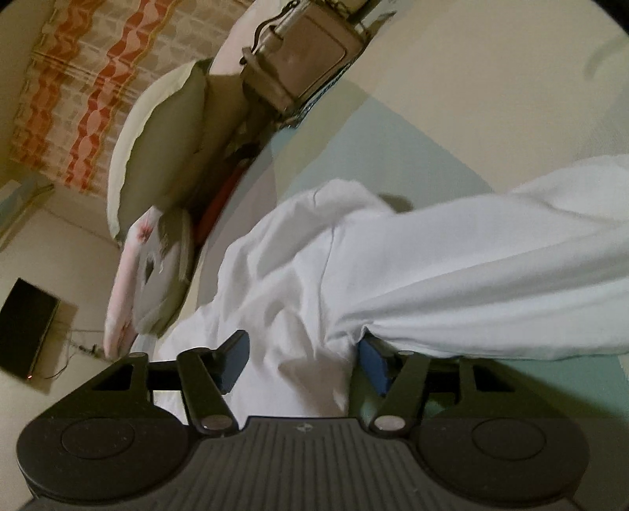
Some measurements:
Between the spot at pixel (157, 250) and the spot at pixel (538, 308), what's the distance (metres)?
Approximately 0.73 m.
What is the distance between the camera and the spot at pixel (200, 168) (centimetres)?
63 cm from the camera.
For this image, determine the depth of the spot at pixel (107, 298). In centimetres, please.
Somewhere near 202 cm.
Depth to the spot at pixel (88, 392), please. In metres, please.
Its depth is about 0.06 m.
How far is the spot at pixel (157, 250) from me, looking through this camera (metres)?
0.66 m from the camera.
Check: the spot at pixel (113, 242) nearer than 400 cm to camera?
Yes.
